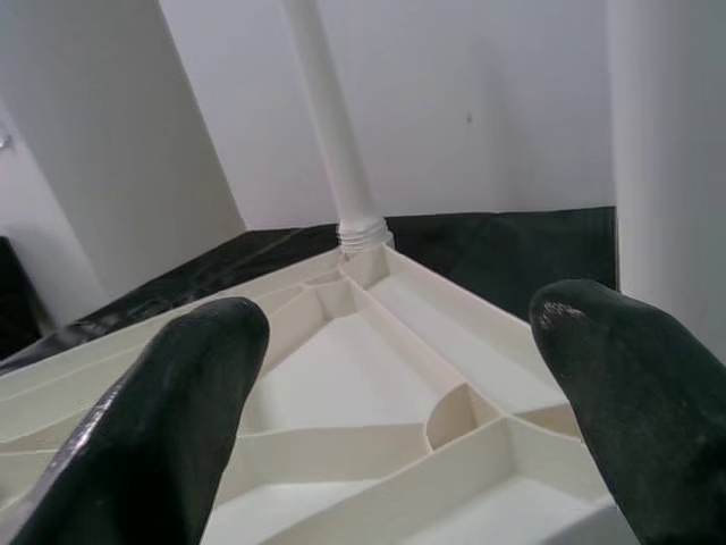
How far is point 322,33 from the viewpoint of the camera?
1.362ft

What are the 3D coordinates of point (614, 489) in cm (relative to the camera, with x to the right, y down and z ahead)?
(4.1, 3.7, 7.6)

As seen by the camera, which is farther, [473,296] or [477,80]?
[477,80]

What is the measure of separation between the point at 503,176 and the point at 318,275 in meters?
0.26

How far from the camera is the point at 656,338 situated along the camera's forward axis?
0.220ft

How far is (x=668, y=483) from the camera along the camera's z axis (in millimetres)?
62

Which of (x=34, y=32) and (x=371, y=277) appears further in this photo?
(x=34, y=32)

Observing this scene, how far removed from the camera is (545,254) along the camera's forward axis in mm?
383

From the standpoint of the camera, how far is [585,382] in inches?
3.18

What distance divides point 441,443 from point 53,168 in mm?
991

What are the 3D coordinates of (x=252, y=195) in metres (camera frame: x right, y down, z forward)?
(-0.205, -0.129, 0.831)

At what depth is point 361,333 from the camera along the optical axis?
32.8cm

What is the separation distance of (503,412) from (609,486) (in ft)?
0.30

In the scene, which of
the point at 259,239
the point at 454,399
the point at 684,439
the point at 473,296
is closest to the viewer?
the point at 684,439

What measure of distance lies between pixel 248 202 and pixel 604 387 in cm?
81.6

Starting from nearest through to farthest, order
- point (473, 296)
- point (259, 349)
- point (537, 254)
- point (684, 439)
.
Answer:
point (684, 439), point (259, 349), point (473, 296), point (537, 254)

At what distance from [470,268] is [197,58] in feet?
2.19

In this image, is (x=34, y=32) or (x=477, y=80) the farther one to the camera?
(x=34, y=32)

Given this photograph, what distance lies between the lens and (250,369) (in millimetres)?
93

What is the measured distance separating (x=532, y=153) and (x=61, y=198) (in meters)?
0.88

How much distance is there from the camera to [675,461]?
6.0cm

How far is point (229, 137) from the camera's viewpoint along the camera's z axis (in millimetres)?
817

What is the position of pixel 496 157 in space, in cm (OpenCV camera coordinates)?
(15.3, -12.8, 53.4)
